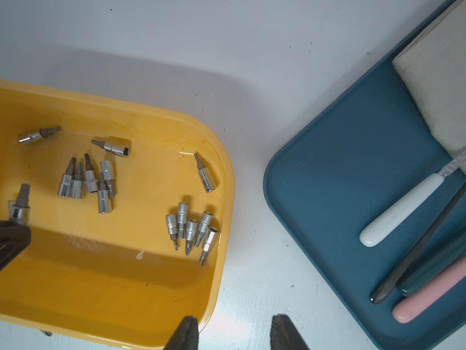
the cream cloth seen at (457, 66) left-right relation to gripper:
right
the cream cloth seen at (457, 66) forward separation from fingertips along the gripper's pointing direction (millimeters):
144
